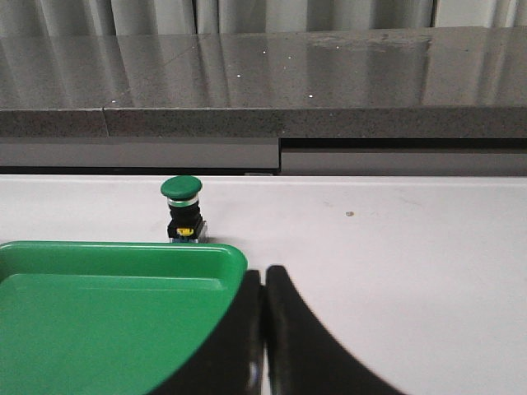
Quick check: fingertips to the green button, along the approach axis, how far, in millimeters?
Answer:
254 mm
How far laterally do the gripper fingers have to travel to be aligned with the green button, in millimeters?
Answer:
78 mm to the left
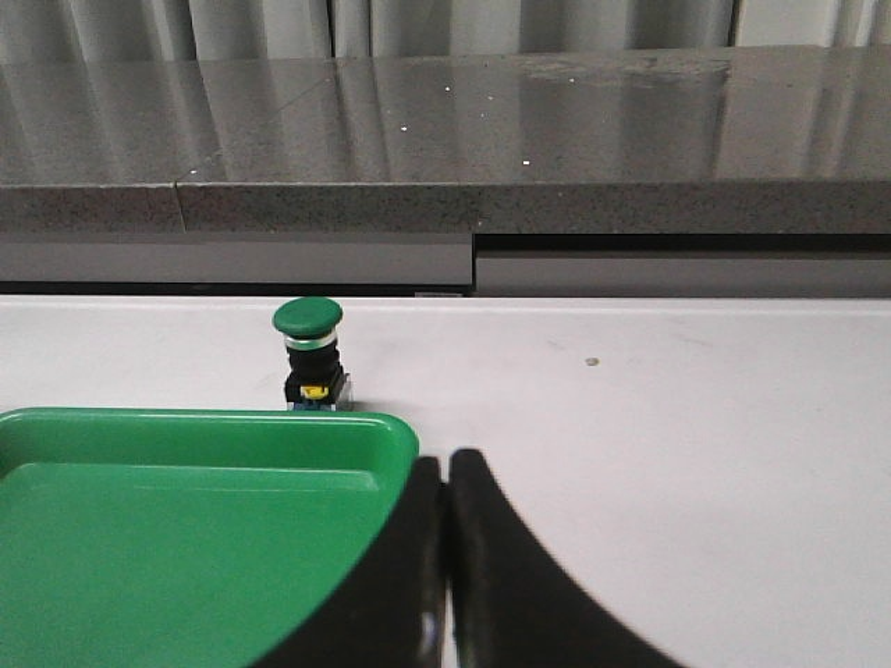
Quick check: fingertips to the green button, along the approach axis, how far, in millimeters?
Answer:
254 mm
How far laterally do the gripper fingers have to travel to be aligned with the green button, in millimeters?
Answer:
78 mm to the left
